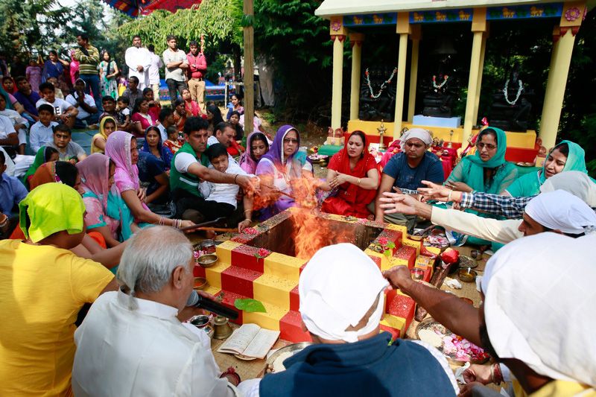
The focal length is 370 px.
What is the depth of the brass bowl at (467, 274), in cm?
407.4
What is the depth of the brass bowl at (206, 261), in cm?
366.4
